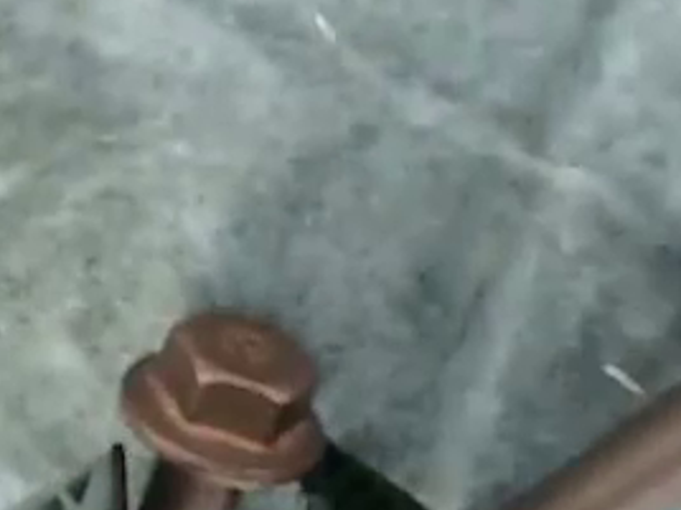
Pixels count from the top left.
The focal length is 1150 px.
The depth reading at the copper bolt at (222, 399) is 10.6 cm.
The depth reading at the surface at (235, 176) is 11.6 cm.
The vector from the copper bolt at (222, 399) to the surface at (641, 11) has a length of 5.2 cm.
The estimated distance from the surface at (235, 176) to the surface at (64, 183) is 1.8 cm.
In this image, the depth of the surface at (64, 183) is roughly 11.6 cm.
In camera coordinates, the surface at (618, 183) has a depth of 11.5 cm.
